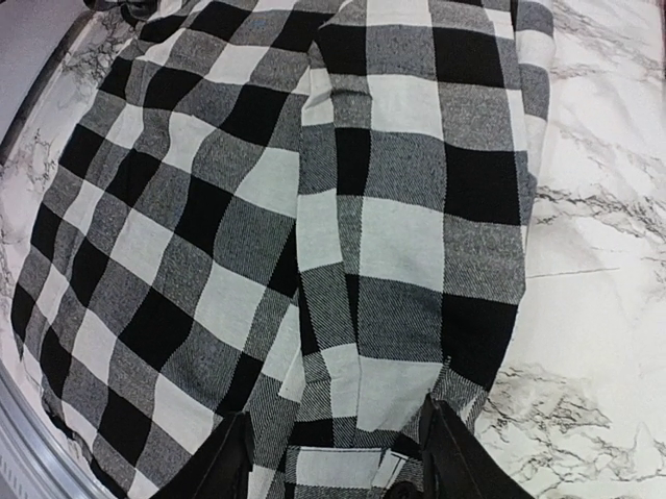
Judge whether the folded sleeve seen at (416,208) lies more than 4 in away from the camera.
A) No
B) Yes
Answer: B)
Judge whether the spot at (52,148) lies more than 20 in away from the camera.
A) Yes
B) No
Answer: B)
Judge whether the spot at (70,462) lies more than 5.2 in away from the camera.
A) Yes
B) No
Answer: A)
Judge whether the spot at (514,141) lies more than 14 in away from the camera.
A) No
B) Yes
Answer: A)
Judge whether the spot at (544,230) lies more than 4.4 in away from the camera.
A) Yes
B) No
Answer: A)
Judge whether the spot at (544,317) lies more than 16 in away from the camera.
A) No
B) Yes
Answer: A)
